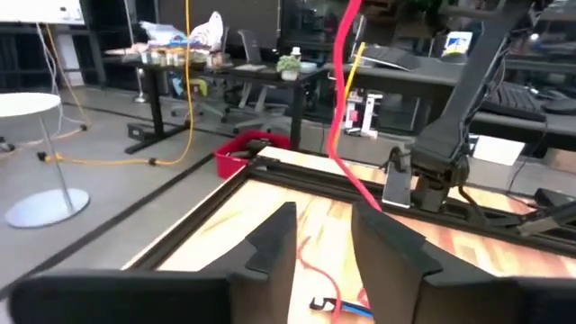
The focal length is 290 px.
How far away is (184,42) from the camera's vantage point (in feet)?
6.771

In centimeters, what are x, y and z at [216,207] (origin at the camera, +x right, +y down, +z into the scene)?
(-13.4, 7.7, 52.6)

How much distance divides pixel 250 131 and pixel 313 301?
229.9cm

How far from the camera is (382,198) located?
1.824 ft

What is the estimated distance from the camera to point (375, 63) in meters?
0.899

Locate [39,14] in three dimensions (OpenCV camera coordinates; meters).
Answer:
(-2.838, -1.692, 3.260)

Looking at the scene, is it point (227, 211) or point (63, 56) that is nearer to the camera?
point (227, 211)

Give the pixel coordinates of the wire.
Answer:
[339,107]

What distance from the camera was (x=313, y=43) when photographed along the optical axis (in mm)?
3250

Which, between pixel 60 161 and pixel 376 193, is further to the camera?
pixel 60 161

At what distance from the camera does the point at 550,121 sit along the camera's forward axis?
2.445 feet

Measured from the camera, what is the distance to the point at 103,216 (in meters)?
1.705

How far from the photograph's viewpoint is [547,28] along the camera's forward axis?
278.3cm

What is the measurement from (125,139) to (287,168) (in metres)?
2.589

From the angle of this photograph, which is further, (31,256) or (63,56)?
(63,56)

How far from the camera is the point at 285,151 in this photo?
2.534 ft

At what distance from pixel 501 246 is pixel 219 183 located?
1.844 meters

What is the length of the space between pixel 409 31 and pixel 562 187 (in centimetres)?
307.5
